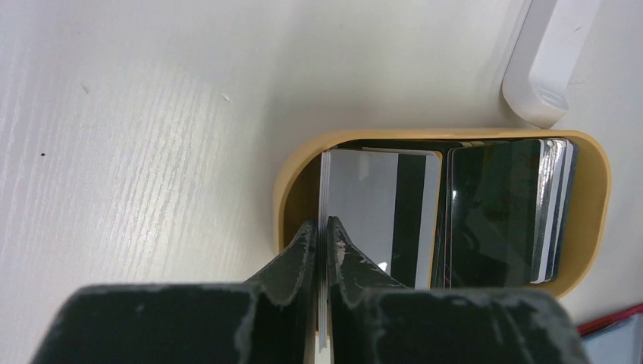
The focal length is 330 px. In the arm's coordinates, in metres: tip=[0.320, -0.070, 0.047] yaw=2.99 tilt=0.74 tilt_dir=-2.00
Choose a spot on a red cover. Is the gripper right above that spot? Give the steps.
Red cover: pixel (590, 327)
Spot straight below the gripper: (312, 211)
Error right in the image ~ 0.237 m
Error up in the image ~ -0.122 m
Image right, in the arm's axes = (cos(yaw), sin(yaw)) = (cos(2.99), sin(2.99)) = (-0.989, 0.151)
Image up, in the arm's axes = (-sin(yaw), cos(yaw)) = (-0.151, -0.989)
Move = error right * image right + error up * image up = 0.237 * (-0.989, 0.151) + (-0.122) * (-0.151, -0.989) = (-0.216, 0.156) m
Target = tip + move = (0.320, -0.070) + (-0.216, 0.156) = (0.104, 0.086) m
Distance to move = sqrt((-0.216)**2 + 0.156**2) = 0.266 m
Lined up (within 0.02 m)? 0.266 >= 0.02, so no
